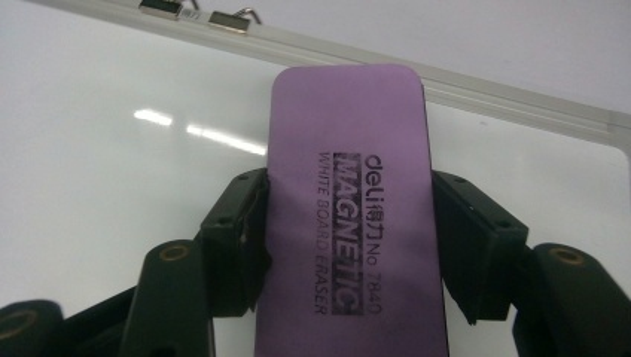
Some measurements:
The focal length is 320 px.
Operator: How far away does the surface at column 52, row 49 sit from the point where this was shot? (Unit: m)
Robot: 0.145 m.
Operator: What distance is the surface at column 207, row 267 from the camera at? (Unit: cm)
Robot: 7.0 cm.
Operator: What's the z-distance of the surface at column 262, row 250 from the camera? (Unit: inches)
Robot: 3.2 in.
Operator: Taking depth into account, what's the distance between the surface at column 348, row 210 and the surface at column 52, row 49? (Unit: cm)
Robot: 15.5 cm.
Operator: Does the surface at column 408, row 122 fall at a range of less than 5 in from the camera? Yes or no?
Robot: Yes.
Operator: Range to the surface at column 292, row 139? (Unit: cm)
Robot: 9.1 cm.
